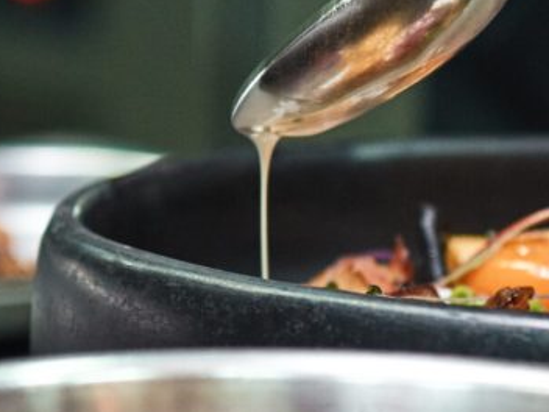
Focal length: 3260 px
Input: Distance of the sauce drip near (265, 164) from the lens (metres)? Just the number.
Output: 0.645
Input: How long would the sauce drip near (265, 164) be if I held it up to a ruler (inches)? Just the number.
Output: 1.2
